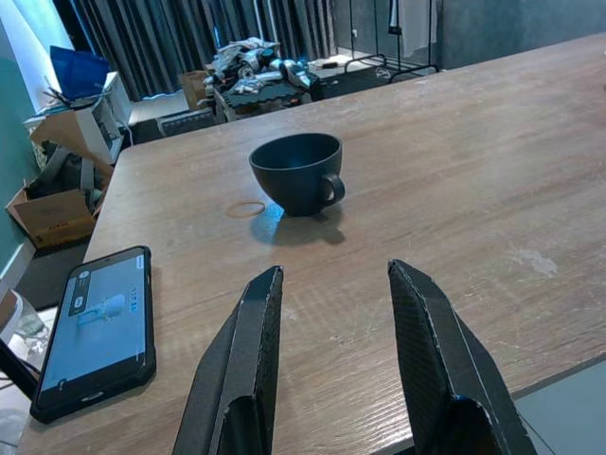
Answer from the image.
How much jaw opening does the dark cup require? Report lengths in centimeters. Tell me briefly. Around 8.7 cm, I'd say.
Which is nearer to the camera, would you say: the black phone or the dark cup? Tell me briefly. The black phone is closer.
